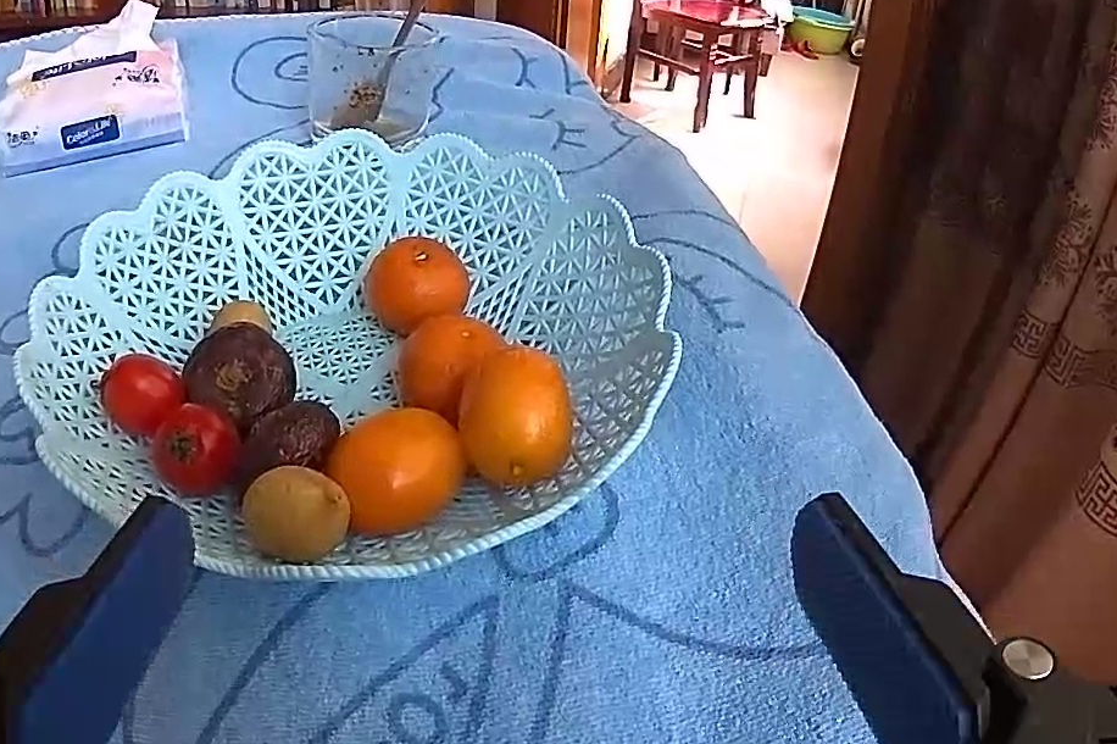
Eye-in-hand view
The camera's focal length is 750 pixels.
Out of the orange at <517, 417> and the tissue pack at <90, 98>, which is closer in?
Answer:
orange
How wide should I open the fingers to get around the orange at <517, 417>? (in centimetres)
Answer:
3.2
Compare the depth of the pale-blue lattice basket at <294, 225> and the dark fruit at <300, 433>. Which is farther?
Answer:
pale-blue lattice basket
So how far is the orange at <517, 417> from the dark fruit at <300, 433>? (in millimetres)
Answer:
62
